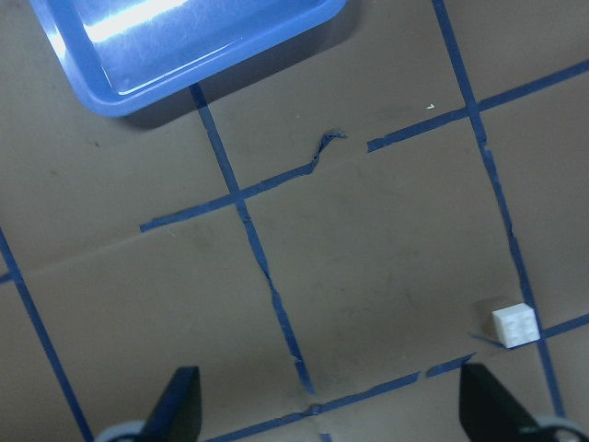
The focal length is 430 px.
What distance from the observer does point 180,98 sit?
408mm

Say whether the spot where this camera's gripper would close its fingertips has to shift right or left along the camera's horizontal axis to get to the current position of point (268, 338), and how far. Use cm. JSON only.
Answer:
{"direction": "left", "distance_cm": 4.0}

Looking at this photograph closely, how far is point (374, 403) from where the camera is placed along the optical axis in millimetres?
444

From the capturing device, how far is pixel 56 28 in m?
0.377

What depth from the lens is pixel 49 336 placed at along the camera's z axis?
0.441 meters

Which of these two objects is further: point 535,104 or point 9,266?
point 9,266

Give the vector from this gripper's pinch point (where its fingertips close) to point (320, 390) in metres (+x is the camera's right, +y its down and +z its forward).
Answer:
(0.013, 0.118, 0.283)

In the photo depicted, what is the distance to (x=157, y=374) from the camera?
0.444 meters

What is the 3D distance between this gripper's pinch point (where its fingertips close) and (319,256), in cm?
26.6

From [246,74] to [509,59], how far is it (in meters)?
0.246

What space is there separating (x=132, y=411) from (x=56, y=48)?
0.363 metres

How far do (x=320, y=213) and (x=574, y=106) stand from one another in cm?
26.0

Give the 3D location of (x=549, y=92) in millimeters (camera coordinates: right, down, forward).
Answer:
(238, -121, 401)

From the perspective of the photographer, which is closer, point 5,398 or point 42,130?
point 42,130

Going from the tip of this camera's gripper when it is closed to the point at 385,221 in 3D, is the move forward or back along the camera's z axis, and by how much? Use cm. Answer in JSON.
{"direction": "forward", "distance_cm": 25.9}

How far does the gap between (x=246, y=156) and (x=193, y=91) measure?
78 mm

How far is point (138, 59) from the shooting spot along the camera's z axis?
404 mm

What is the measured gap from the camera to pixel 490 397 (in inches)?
4.83

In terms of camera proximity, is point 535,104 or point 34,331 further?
point 34,331

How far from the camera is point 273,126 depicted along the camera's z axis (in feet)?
1.343

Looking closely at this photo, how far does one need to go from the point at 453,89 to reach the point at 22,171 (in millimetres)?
424

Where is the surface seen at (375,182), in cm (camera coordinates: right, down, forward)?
(7.7, -3.7, 41.4)

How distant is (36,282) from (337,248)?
307mm

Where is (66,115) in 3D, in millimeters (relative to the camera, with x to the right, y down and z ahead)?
(-222, -102, 412)

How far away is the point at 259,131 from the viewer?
0.410 metres
